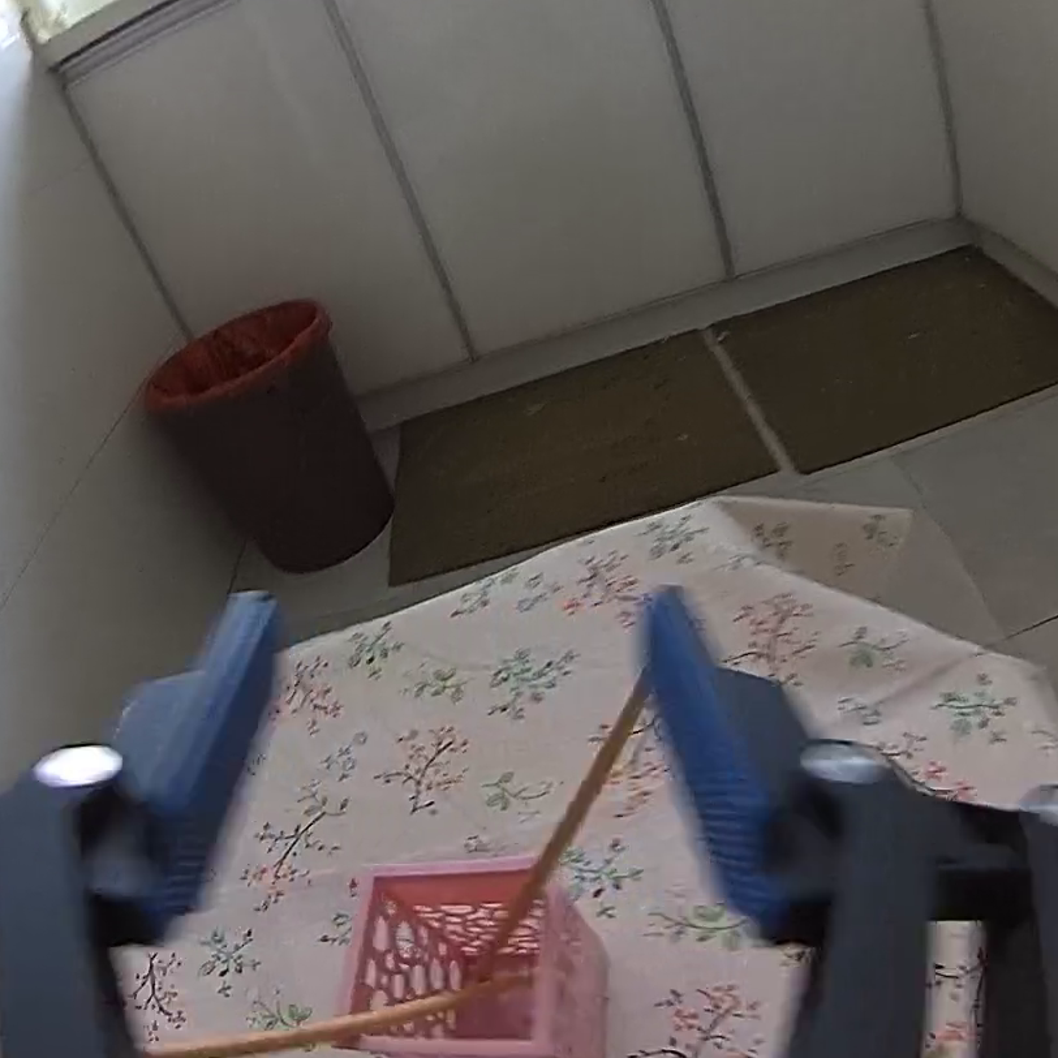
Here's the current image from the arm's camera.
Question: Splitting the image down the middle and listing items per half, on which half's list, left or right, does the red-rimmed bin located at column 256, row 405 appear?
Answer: left

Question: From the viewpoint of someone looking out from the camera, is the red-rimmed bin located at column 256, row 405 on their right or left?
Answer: left

